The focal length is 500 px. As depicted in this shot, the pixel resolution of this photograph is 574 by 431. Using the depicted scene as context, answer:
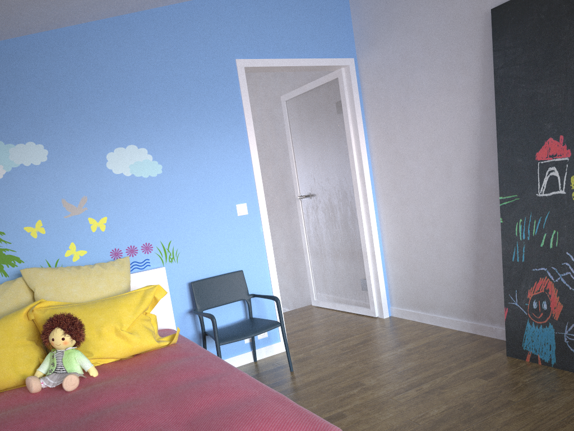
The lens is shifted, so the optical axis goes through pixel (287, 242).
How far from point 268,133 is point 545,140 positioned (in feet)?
10.9

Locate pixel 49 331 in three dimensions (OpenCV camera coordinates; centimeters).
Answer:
(-106, 40, 221)

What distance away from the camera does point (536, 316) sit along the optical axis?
9.06ft

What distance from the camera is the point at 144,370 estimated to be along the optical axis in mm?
2270

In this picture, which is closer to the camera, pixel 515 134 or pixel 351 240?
pixel 515 134

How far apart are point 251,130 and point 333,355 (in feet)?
5.52

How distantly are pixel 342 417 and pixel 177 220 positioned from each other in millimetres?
1644

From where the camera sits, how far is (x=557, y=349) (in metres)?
2.67

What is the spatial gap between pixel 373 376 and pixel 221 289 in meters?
1.16

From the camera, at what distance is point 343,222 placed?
14.2 feet

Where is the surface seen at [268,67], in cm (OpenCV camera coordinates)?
(-13, -128, 362)

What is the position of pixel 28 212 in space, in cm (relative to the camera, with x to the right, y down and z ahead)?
(-149, -18, 287)

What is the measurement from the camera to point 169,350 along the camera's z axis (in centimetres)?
249

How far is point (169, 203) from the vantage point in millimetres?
3266

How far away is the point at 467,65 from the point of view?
10.2ft

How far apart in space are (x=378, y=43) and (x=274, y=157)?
200 centimetres

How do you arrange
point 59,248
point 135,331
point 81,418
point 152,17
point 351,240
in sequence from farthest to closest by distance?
point 351,240, point 152,17, point 59,248, point 135,331, point 81,418

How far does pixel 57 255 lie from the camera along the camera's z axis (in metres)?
2.95

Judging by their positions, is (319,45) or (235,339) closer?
(235,339)

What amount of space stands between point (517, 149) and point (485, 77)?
21.0 inches

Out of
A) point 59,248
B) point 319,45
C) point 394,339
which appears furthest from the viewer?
point 319,45

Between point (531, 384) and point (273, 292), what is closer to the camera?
point (531, 384)

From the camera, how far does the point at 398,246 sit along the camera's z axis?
3964mm
